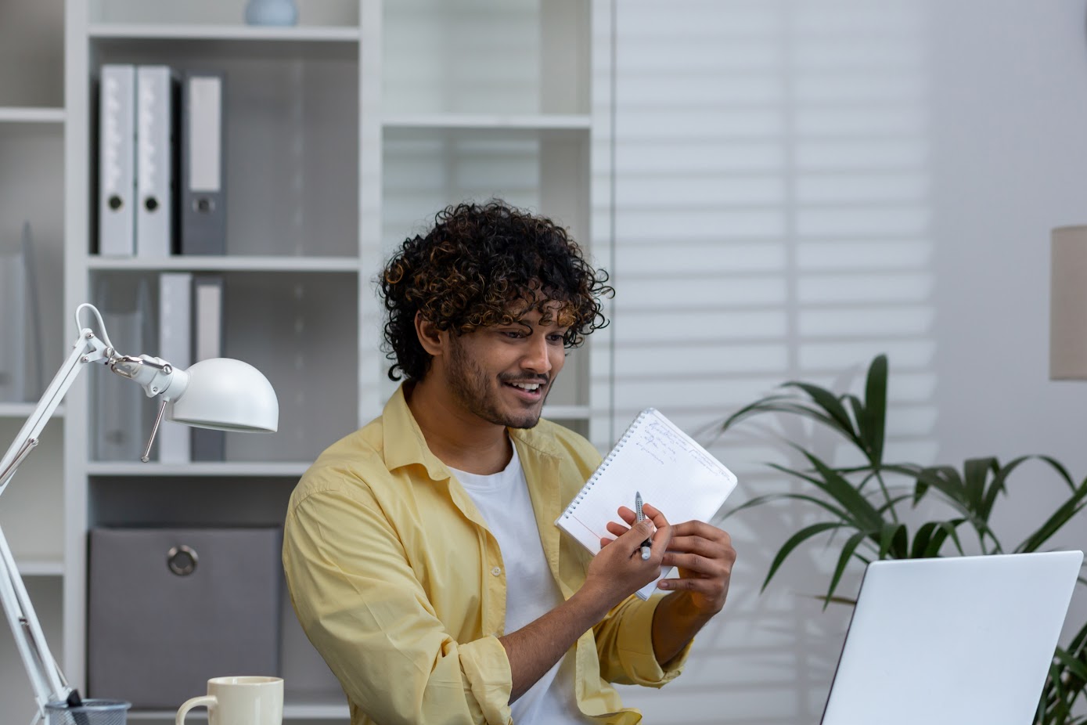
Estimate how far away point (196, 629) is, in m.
5.62
